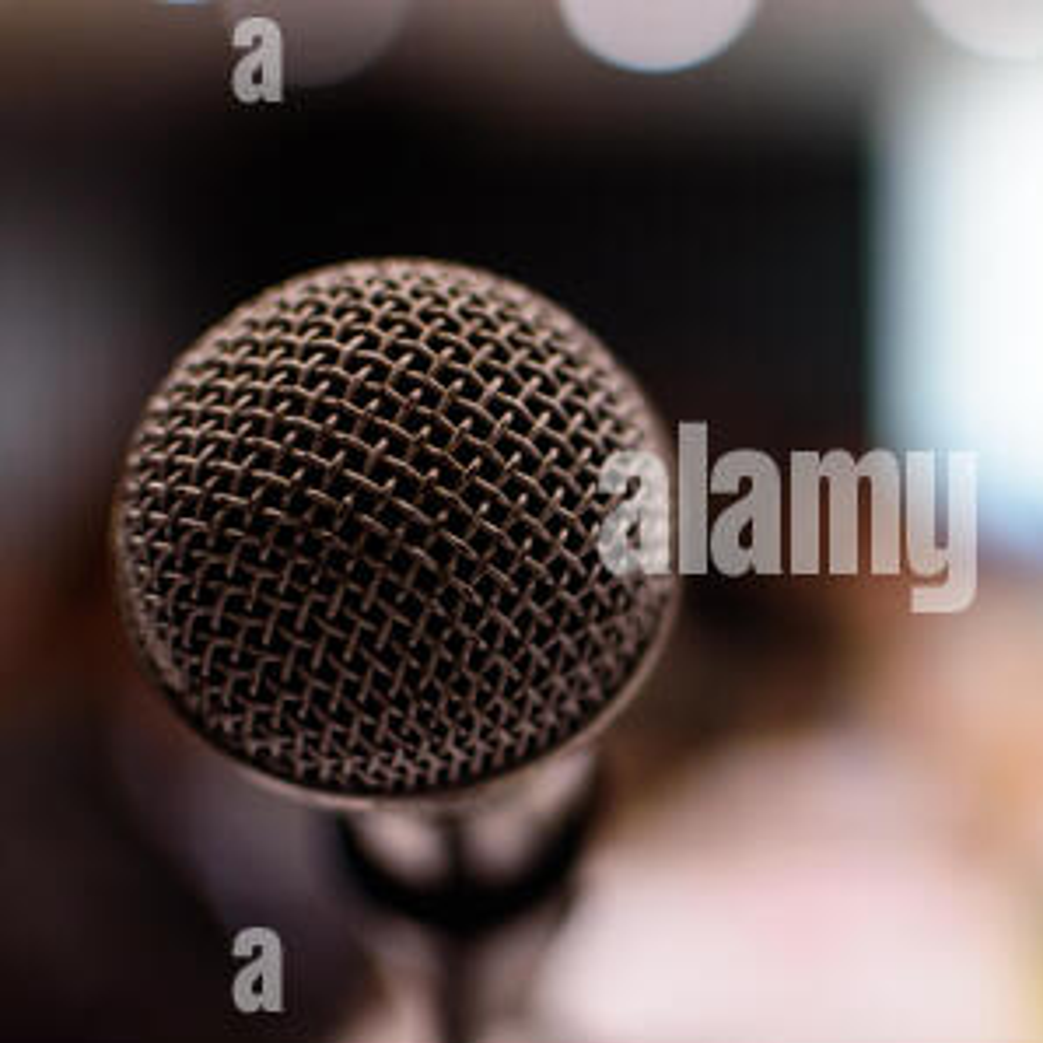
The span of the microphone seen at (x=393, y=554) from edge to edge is 5.3 cm.
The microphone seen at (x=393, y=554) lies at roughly 20.1 cm from the camera.
